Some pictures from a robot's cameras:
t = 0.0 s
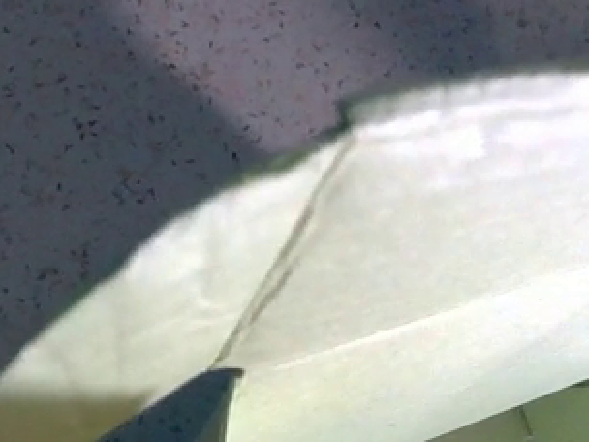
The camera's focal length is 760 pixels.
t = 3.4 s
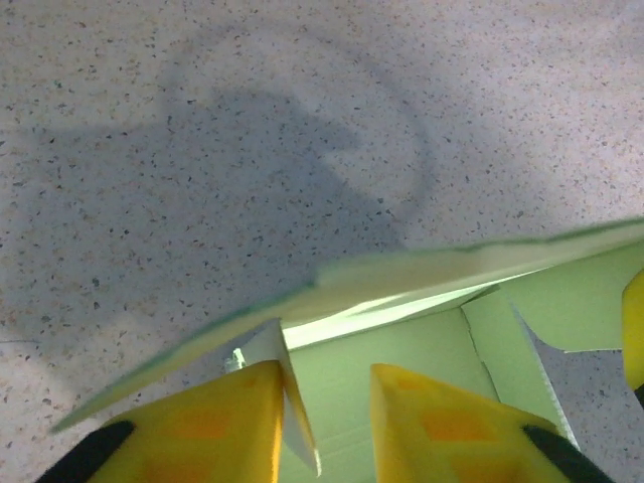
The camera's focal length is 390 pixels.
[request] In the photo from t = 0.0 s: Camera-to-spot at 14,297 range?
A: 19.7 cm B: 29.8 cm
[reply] A
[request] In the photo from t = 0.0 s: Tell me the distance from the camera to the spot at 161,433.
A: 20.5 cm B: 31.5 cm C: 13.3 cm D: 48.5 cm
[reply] A
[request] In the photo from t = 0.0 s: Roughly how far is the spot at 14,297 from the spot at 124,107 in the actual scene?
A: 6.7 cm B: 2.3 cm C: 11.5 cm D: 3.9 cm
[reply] A
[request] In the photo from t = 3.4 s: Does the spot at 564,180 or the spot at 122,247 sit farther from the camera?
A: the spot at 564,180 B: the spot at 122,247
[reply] A
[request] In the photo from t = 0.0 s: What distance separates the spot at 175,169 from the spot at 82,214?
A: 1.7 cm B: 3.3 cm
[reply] B
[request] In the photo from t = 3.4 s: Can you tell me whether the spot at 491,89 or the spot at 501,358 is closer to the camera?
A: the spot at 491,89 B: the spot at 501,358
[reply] B
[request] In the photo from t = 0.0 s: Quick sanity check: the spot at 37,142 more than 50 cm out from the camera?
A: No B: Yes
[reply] A
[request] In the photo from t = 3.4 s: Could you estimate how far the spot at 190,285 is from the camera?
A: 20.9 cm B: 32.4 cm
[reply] A
